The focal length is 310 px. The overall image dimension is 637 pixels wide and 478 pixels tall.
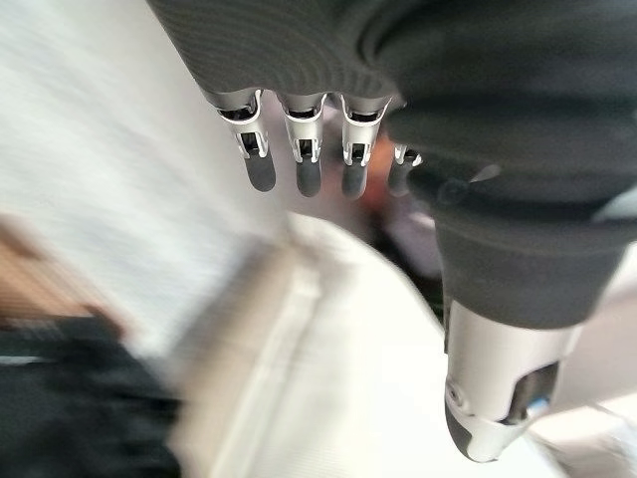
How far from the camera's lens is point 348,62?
7.2cm

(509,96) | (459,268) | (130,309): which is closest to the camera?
(509,96)

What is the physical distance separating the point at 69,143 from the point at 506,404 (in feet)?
2.89

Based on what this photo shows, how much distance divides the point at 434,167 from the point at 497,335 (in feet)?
0.13

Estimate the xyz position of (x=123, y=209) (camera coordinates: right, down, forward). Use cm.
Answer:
(-45.3, -10.6, 69.3)

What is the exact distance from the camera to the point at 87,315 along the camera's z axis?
0.35 m

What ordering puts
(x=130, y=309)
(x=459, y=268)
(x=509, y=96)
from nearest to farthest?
(x=509, y=96)
(x=459, y=268)
(x=130, y=309)

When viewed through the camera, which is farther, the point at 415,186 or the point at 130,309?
the point at 130,309

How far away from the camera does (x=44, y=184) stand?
0.58 meters

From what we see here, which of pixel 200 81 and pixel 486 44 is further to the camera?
pixel 200 81

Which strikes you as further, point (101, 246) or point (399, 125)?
point (101, 246)

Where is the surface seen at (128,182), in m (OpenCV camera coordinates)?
(-0.471, -0.177, 0.739)

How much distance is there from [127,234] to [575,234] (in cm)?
78.5

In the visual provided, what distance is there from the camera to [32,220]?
1.763 ft

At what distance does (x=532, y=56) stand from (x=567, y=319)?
0.167ft

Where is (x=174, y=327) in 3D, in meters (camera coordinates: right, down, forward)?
(-0.323, 0.150, 0.660)

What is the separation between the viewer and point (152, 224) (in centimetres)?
73.7

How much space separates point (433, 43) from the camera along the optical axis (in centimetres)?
5.2

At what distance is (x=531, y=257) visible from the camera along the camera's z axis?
2.15 inches

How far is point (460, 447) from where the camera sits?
9.5 cm

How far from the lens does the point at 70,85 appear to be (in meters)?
0.73

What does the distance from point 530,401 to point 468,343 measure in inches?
0.82

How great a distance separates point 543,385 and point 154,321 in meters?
0.69
